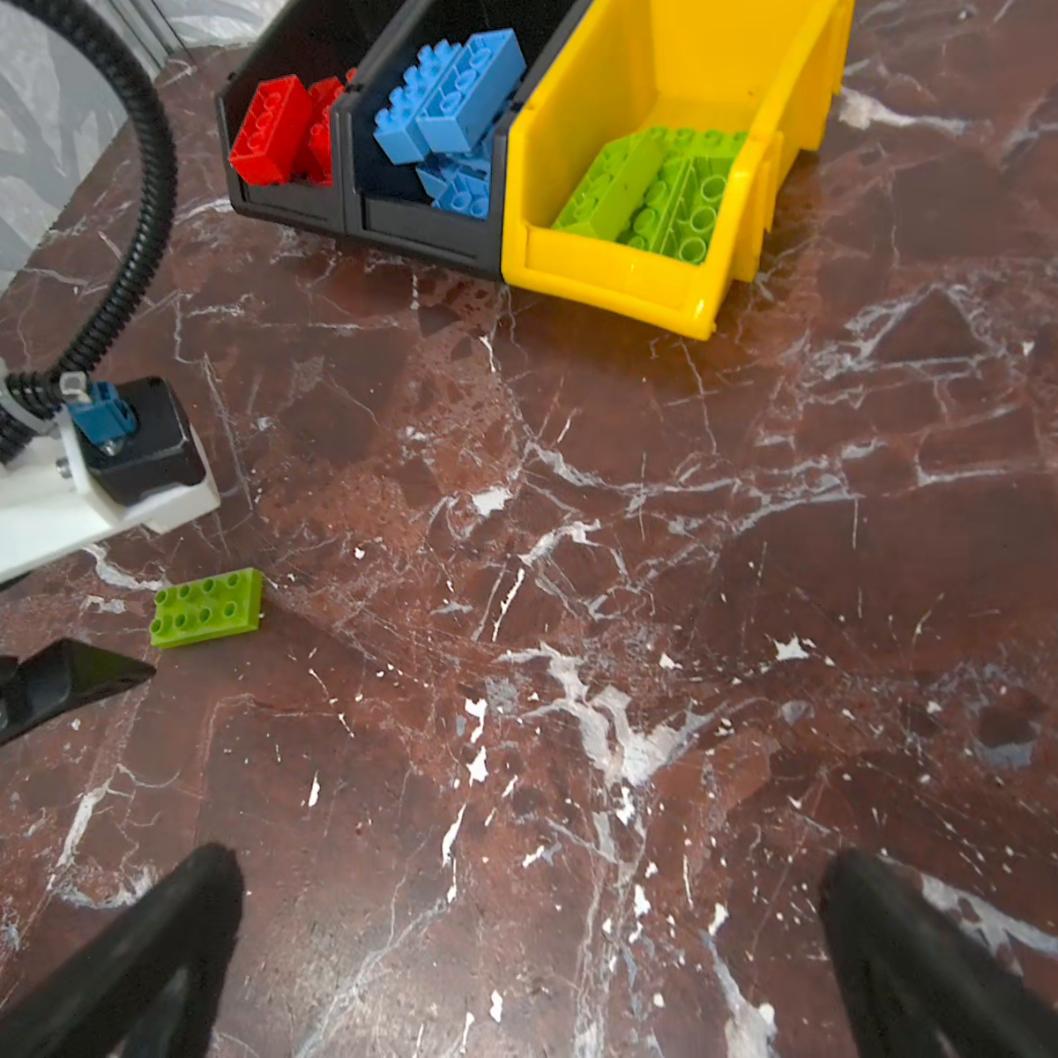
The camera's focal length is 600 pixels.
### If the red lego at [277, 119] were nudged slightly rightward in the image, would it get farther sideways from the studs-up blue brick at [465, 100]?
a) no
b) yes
a) no

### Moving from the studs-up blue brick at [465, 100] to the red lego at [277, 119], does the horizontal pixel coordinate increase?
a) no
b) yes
a) no

